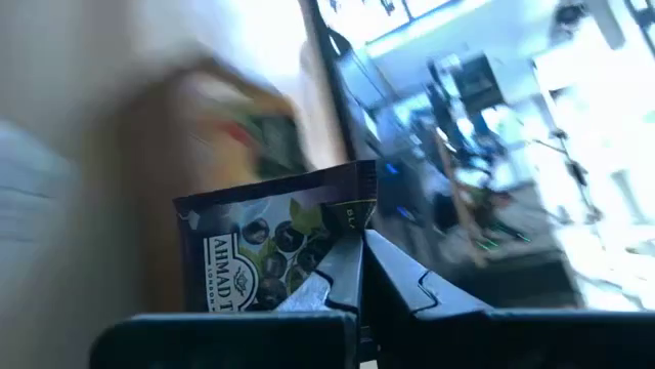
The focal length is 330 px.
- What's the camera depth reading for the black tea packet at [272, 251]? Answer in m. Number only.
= 0.12
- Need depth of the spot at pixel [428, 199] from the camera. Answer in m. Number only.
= 3.46
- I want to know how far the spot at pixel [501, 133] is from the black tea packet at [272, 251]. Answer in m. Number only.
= 3.78
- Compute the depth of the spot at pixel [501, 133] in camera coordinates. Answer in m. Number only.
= 3.42
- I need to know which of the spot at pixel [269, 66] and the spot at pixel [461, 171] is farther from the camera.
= spot at pixel [461, 171]
